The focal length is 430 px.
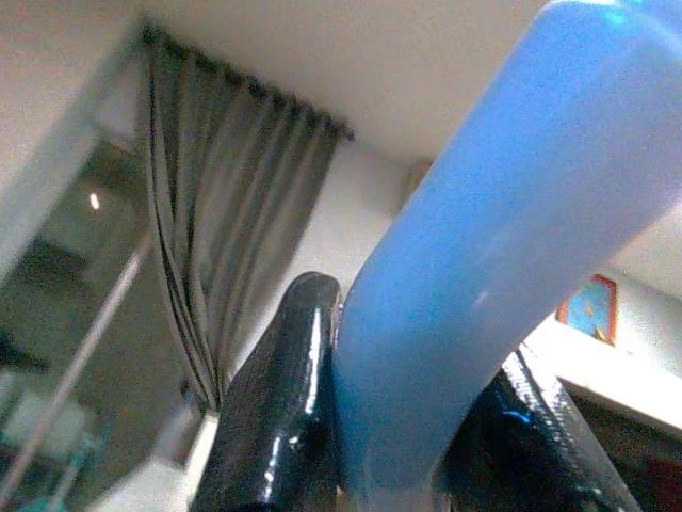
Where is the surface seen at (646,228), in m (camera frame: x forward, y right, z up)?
(0.072, 0.052, 0.004)

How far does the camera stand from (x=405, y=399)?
2.37 inches

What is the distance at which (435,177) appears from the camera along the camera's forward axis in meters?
0.066

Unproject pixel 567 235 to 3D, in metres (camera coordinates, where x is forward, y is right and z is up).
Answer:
(0.067, 0.035, 0.002)

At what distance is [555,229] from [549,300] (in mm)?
11

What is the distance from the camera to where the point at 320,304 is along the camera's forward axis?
0.236ft

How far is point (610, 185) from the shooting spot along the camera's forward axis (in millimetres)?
66

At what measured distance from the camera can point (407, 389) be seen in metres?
0.060

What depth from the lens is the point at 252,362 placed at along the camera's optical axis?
0.064 m

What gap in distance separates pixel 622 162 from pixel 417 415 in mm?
49

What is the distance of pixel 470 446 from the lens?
61 millimetres

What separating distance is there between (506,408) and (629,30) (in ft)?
0.179

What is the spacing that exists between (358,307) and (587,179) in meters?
0.040

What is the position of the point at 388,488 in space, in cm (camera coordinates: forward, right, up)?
(6.7, 0.8, -3.7)

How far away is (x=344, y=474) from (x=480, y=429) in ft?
0.074

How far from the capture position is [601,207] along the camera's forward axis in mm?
67

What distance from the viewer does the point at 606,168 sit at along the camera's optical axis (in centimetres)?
6.5

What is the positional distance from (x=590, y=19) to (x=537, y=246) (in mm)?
33
